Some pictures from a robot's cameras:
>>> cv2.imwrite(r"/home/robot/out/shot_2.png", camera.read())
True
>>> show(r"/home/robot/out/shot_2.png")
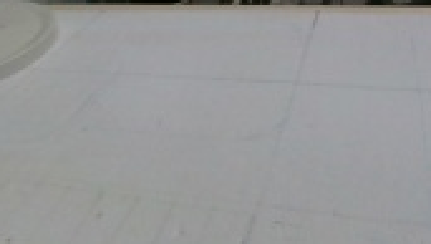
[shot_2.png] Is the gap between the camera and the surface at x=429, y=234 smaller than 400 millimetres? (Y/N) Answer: Y
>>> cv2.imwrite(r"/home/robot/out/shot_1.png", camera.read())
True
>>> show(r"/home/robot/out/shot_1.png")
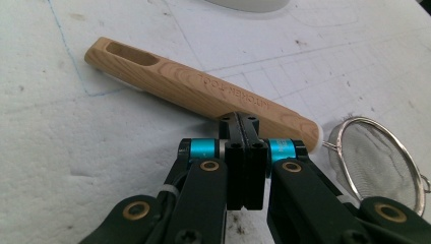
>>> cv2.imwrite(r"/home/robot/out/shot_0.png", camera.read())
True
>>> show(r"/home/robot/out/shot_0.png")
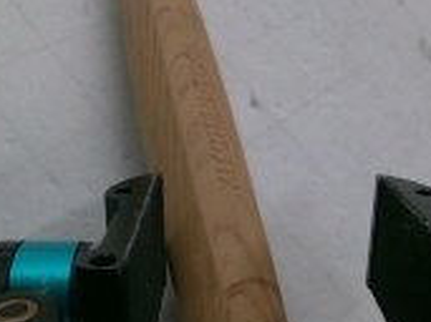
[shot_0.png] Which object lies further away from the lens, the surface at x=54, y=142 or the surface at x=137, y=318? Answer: the surface at x=54, y=142
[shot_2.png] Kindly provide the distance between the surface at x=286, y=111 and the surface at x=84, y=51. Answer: 188 millimetres
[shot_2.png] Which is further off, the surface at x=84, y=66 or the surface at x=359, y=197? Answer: the surface at x=84, y=66
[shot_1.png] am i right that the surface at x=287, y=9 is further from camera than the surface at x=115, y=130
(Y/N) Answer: Y
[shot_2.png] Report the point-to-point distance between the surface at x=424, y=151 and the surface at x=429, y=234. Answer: 63 millimetres
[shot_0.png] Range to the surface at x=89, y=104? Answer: 129 millimetres
